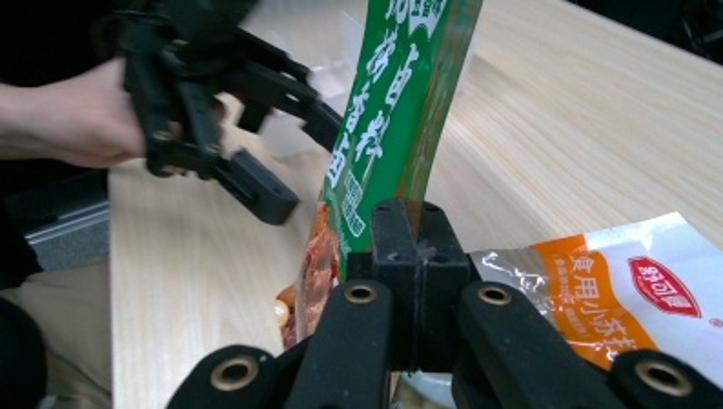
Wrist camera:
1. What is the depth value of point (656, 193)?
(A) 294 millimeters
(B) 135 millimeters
A
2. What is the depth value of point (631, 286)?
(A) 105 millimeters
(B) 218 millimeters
B
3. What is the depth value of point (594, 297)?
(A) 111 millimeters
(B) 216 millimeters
B
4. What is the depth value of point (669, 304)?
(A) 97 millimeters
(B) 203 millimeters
B
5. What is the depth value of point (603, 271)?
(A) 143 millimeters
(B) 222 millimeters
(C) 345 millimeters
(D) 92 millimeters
B
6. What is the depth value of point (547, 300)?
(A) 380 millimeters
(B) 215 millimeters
B
